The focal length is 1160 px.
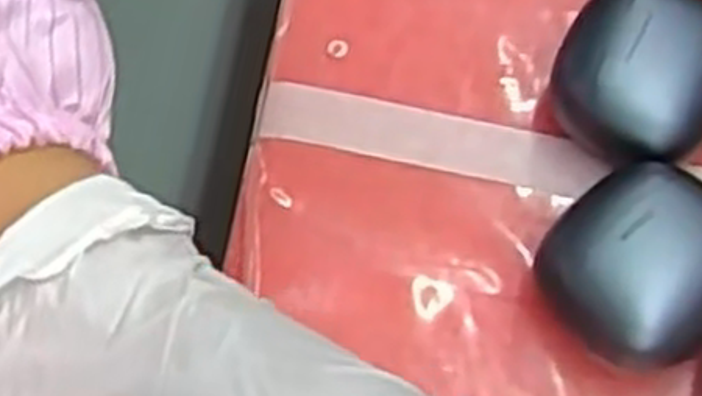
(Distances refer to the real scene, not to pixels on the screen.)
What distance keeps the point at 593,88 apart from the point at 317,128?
83mm

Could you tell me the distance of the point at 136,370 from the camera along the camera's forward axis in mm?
186

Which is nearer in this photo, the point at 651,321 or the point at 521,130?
the point at 651,321

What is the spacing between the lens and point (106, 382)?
0.613ft

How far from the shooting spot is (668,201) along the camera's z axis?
30.9cm

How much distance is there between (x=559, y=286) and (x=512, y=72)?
0.257ft

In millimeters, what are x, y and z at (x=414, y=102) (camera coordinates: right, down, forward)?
(19, -30, 358)

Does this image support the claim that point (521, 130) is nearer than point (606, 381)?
No

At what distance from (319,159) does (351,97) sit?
23 mm

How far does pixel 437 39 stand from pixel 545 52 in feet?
0.112

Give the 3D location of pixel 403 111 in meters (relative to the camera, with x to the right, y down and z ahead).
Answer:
(0.016, -0.026, 0.355)

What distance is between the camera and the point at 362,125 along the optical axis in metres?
0.354

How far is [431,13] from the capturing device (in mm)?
371

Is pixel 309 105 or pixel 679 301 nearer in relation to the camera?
pixel 679 301

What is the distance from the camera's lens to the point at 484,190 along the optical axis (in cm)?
34.3

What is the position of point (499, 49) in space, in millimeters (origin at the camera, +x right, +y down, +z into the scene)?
(47, -47, 365)

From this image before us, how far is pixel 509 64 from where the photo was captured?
36.1cm

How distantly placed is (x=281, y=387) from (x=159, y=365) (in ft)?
0.065

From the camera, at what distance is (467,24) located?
37.0 cm

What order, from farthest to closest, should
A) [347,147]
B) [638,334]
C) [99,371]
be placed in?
[347,147] → [638,334] → [99,371]

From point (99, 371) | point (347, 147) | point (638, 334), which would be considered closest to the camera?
point (99, 371)

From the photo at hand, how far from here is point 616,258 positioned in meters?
0.303

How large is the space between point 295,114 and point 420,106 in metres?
0.038
